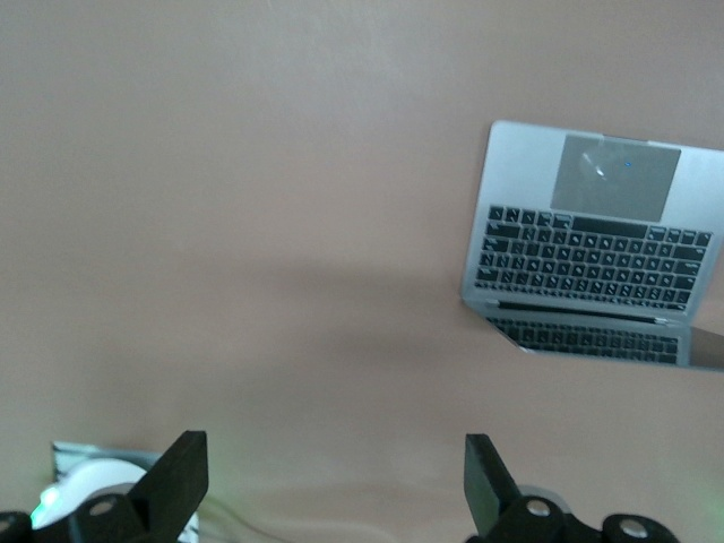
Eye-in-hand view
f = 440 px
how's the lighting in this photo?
dim and soft, with faint shadows
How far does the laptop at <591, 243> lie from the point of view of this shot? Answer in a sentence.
In this image, the depth of the laptop at <591, 243> is roughly 52 cm.
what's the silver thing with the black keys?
a laptop
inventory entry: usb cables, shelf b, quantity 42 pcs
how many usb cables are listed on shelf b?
there are 42 pcs of usb cables listed on shelf b.
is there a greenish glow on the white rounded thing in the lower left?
yes, there is
